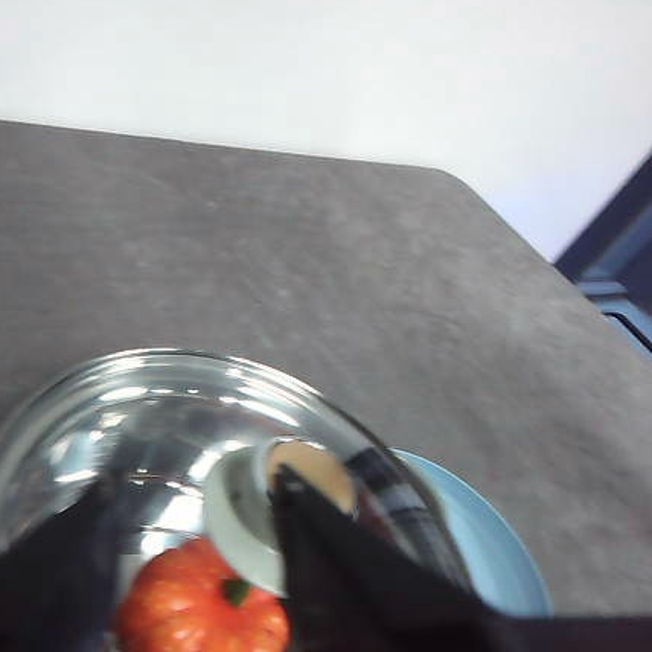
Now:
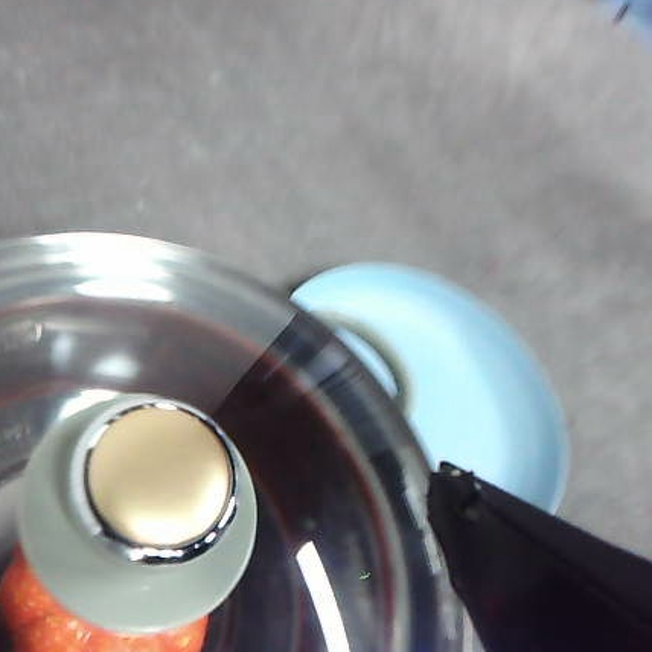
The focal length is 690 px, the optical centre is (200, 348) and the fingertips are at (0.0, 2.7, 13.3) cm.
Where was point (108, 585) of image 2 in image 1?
[262, 545]
